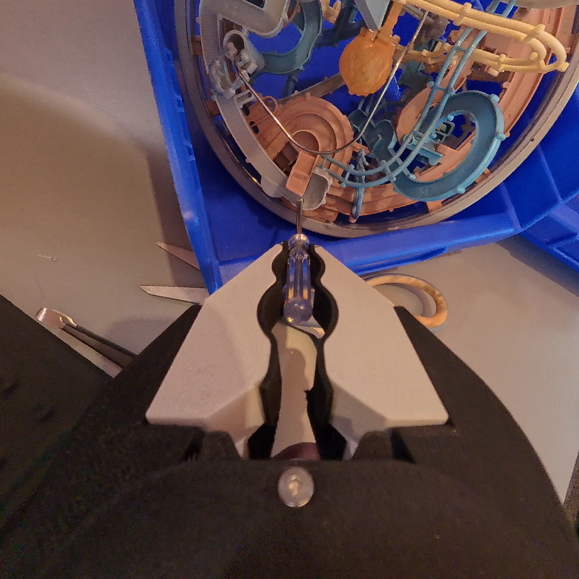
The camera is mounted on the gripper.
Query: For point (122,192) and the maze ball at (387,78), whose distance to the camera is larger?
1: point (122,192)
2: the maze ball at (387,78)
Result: 1
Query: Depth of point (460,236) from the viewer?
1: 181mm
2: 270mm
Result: 1
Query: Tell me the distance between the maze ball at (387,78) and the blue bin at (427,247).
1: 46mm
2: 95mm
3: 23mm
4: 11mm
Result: 2
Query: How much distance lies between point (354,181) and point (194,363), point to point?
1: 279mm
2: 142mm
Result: 2
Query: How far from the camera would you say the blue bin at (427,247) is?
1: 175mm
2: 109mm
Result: 1
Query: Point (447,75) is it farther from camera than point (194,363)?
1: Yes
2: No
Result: 1
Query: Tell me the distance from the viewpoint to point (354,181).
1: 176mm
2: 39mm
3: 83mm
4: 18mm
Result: 1
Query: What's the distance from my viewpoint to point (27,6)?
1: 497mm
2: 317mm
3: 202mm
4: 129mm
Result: 3
